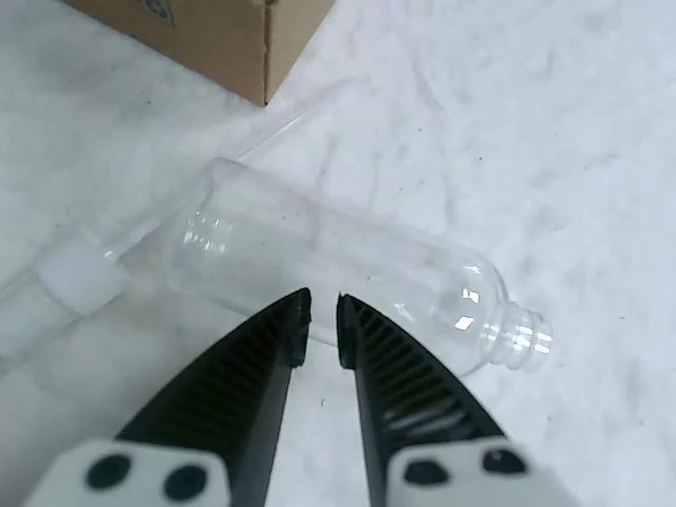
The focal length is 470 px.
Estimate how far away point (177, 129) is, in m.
0.173
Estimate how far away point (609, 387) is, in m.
0.179
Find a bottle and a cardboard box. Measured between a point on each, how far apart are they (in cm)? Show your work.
Bottle: at (251, 240), depth ≈ 16.9 cm
Cardboard box: at (245, 44), depth ≈ 15.3 cm
Difference in the image plane ≈ 6.2 cm
Depth difference = 16.9 - 15.3 = 1.6 cm
Total distance = sqrt(difference in the image plane^2 + depth difference^2) = sqrt(6.2^2 + 1.6^2) = 6.4 cm
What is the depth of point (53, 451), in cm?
14.1
